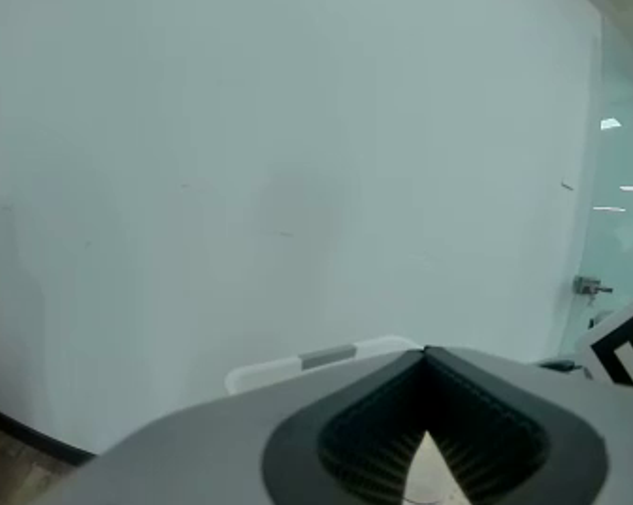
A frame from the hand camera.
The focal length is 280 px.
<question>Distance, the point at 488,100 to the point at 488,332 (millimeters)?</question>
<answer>About 874 mm, straight-line.</answer>
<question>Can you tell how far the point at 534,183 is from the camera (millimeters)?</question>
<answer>Somewhere near 834 mm.</answer>
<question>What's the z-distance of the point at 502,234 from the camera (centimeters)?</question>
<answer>Depth: 86.1 cm.</answer>
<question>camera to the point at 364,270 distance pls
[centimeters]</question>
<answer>About 84.1 cm.</answer>
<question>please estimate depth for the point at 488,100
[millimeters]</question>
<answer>About 757 mm from the camera.</answer>
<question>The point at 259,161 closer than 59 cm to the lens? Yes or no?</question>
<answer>No</answer>
